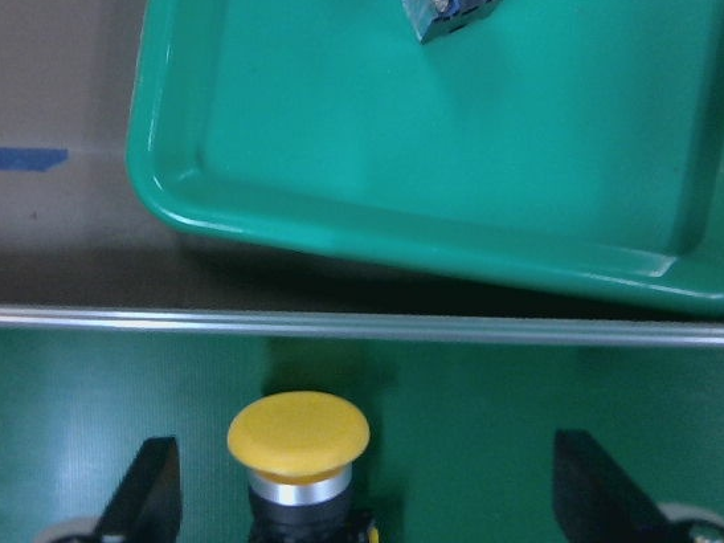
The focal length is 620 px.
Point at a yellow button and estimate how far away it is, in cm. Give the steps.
Position in the image: (297, 436)
Edges: (228, 437), (368, 437)
Apparent size = 368 − 228 = 140 px
Physical size ≈ 4.2 cm
Distance = focal length × physical size / apparent size = 620 × 4.2 / 140 = 18.6 cm
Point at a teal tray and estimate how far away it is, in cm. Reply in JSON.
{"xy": [547, 148], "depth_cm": 24.9}
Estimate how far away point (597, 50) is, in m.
0.247
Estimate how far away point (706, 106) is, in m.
0.246
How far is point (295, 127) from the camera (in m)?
0.252
